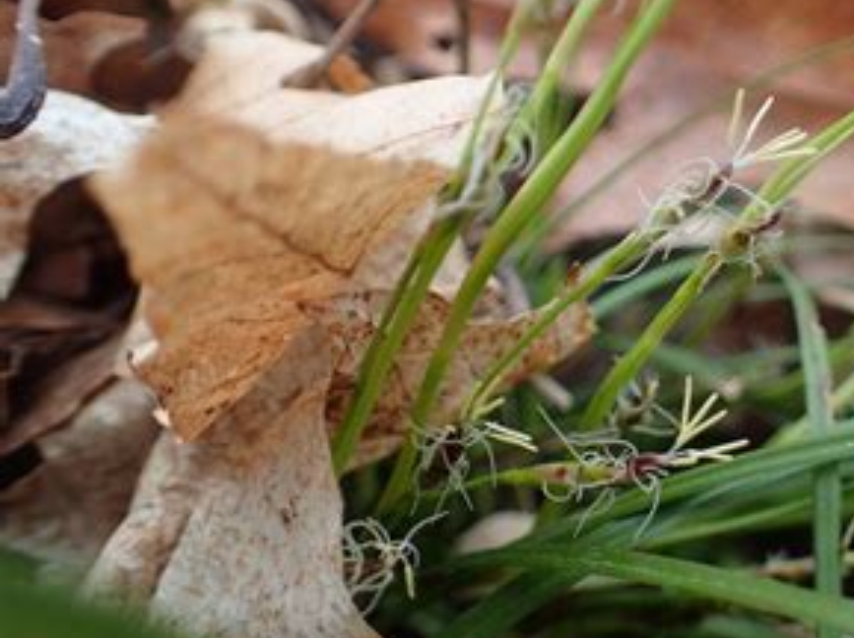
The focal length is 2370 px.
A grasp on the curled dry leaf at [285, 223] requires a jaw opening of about 3.8 centimeters.
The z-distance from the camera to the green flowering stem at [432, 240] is 21.1 centimeters.
